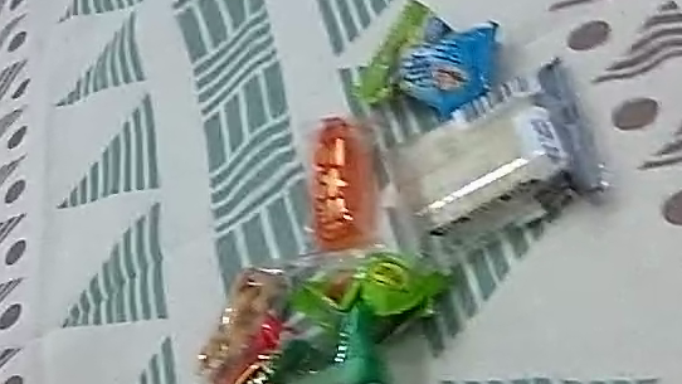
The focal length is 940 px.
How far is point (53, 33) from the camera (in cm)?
59.8
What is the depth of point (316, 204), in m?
0.377
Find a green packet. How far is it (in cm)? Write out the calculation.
Location: (415, 27)
Opposite edges: (357, 97), (432, 12)
Size in pixels = √((432 - 357)² + (97 - 12)²) = 113 px
Physical size ≈ 4.9 cm
Distance = focal length · physical size / size in pixels = 940 · 4.9 / 113 = 40.8 cm
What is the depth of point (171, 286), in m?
0.427
